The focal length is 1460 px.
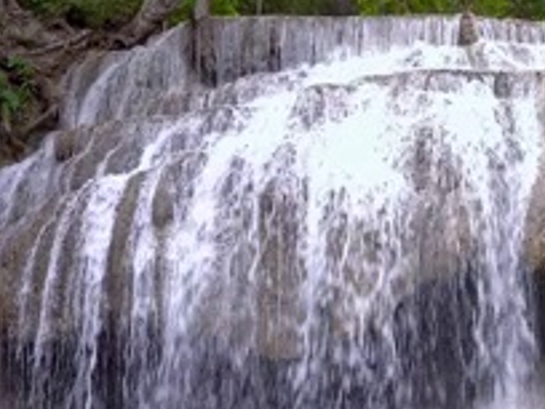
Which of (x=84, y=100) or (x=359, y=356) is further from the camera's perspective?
(x=84, y=100)

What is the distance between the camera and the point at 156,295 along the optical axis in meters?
13.9

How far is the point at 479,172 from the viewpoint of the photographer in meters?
14.1

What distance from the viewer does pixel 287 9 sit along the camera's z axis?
31103 millimetres

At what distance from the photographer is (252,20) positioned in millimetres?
19307

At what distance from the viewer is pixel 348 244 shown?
13648mm

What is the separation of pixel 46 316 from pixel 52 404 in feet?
2.69

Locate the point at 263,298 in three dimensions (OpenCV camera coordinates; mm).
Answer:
(-79, 857, 13521)

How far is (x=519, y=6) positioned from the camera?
32197 millimetres

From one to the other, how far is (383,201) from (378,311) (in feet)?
3.62

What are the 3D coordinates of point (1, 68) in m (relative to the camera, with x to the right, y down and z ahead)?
(-3.62, -1.84, 20.43)

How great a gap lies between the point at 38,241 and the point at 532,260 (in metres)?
4.74

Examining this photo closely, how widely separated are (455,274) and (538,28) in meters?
5.93

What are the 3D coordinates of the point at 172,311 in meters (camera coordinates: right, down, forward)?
(-0.92, 0.99, 13.80)

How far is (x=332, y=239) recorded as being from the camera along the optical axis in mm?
13684

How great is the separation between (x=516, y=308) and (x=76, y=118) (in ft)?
25.4

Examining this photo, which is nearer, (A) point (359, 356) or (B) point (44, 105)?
(A) point (359, 356)

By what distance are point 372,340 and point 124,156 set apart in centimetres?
381

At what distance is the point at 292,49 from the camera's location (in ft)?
62.4

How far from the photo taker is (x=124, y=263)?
46.0 ft
